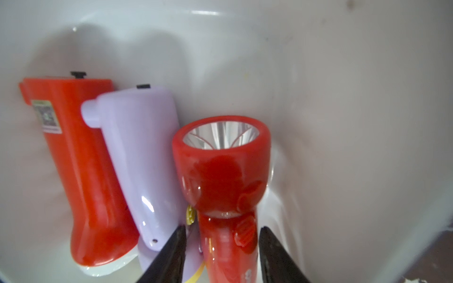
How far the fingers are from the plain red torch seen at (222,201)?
approximately 40 mm
